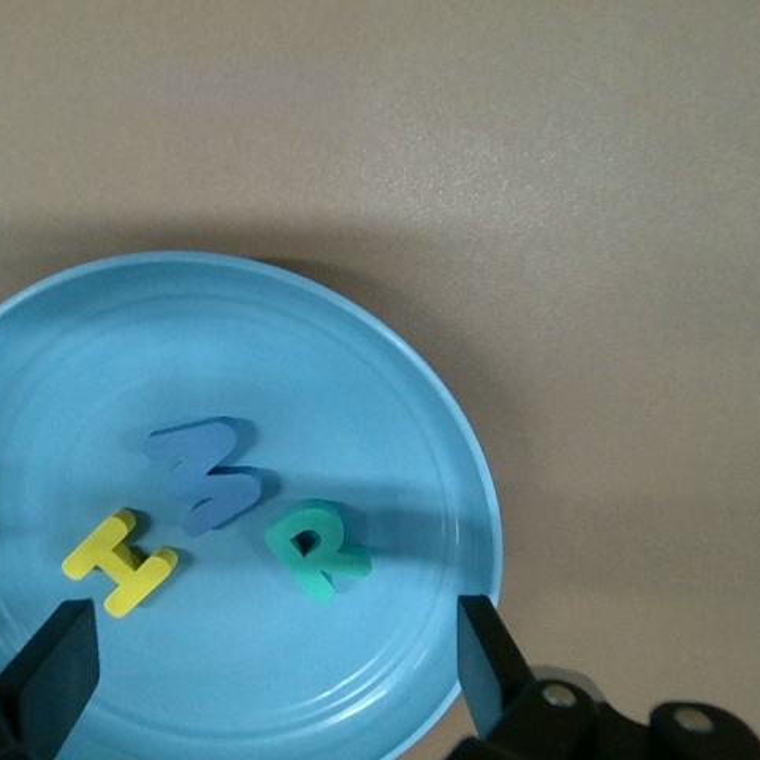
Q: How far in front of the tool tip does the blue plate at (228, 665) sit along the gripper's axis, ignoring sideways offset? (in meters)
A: 0.059 meters
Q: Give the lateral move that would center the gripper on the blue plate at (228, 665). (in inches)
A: 0.9 inches to the left
